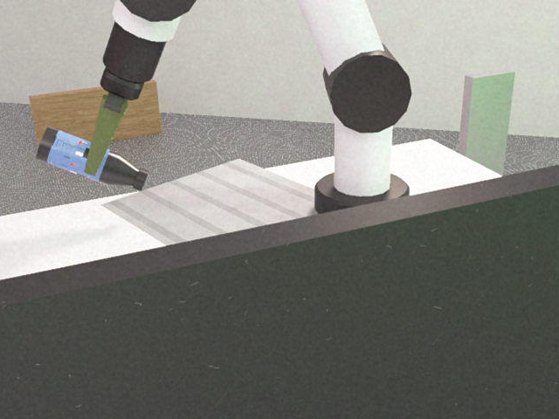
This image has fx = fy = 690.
In camera coordinates, pixel (375, 100) has a depth of 84.9 centimeters.
In camera coordinates, pixel (169, 186) has a depth of 105.6 centimeters.
In camera coordinates, pixel (65, 341) has a depth of 25.9 centimeters.
